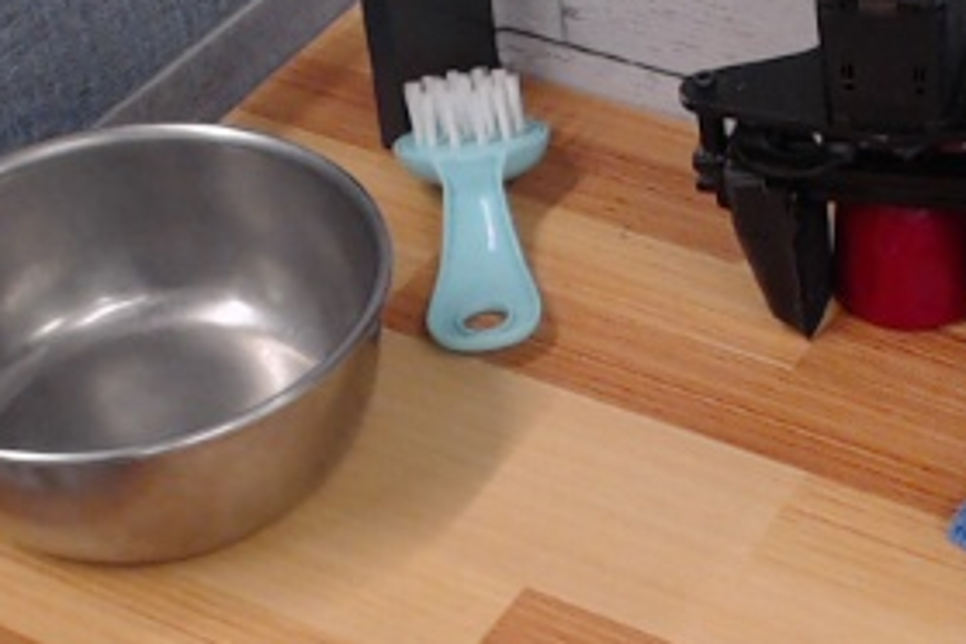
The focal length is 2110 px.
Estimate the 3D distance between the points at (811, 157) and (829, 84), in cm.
3.3
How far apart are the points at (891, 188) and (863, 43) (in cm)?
4.6
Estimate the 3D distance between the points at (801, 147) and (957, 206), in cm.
4.1
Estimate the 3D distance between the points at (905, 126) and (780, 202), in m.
0.04
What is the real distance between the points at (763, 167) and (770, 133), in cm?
0.9
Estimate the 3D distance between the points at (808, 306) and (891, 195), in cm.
4.3
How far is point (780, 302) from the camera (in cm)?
52.0
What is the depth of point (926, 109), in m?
0.47
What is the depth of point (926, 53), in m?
0.46
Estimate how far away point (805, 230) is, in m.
0.52
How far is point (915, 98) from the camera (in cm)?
46.7
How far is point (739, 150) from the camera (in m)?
0.50
